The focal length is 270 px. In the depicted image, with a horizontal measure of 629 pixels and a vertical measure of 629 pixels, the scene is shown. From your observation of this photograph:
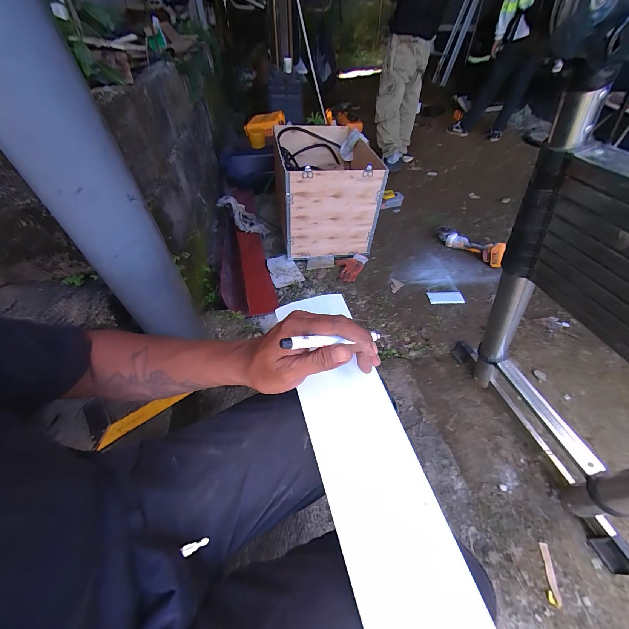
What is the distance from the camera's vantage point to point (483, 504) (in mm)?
731

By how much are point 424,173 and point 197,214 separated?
5.853 ft

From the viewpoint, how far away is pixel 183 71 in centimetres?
139.6

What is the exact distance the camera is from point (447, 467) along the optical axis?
2.579 ft

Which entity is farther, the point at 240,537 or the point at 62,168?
the point at 62,168

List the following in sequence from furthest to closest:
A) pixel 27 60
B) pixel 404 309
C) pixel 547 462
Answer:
pixel 404 309 > pixel 547 462 > pixel 27 60

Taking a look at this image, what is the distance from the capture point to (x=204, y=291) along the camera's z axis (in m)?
1.098

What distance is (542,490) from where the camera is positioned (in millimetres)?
757

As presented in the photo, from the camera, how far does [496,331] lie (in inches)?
27.65

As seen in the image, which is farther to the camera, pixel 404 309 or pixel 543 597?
pixel 404 309

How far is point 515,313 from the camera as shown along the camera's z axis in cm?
63.3

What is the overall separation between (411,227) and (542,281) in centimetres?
127.1

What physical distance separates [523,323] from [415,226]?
2.701 ft

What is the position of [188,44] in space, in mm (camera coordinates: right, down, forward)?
(-827, -1774, 1772)

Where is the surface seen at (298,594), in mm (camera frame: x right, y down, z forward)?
(-15, 262, 253)

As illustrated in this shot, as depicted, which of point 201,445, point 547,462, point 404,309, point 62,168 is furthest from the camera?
point 404,309

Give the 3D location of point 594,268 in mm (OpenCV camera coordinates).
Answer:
(419, -69, 404)

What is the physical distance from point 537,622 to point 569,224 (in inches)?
32.62

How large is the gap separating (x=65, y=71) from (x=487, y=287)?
1.526 m

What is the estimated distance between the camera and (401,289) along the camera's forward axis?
1.324 metres

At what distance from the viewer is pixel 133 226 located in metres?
0.545

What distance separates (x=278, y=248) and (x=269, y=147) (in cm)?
87.5
